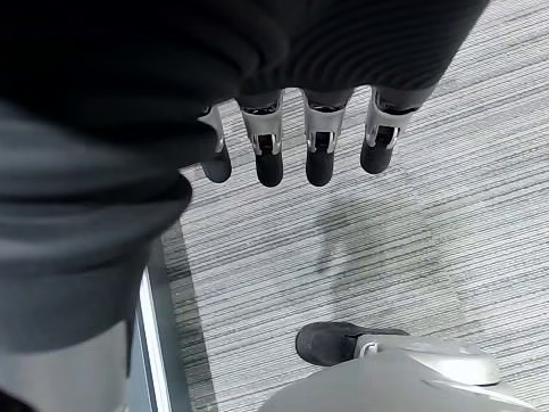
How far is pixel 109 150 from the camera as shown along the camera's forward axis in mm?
60

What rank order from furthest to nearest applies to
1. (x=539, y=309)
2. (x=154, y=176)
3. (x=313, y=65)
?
(x=539, y=309)
(x=313, y=65)
(x=154, y=176)

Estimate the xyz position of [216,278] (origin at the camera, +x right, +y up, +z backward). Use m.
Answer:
(-0.096, -0.120, -0.605)

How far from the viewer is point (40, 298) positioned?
6.4 centimetres

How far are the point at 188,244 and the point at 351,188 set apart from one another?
0.293m

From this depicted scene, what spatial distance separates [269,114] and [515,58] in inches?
24.14

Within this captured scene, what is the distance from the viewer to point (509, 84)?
0.576 m

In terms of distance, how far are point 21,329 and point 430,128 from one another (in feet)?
2.040

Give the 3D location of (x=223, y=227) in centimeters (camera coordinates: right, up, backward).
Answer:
(-8.7, -3.6, -61.8)

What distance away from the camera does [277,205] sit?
1.996 ft

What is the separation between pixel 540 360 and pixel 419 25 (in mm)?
620

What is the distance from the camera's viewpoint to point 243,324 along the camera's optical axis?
0.583m

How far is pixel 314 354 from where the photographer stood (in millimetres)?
515

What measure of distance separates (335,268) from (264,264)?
0.383ft

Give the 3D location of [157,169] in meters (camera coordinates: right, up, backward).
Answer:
(-0.022, 0.007, -0.067)

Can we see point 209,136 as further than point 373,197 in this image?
No

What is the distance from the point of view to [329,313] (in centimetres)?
56.5

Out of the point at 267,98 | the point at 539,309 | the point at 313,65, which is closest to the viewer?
the point at 313,65

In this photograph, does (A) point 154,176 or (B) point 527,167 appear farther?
(B) point 527,167

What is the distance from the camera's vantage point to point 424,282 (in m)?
0.550

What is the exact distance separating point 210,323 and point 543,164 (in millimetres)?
581

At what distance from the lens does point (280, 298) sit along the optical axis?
22.86 inches

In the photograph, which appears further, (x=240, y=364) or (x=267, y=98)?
(x=240, y=364)
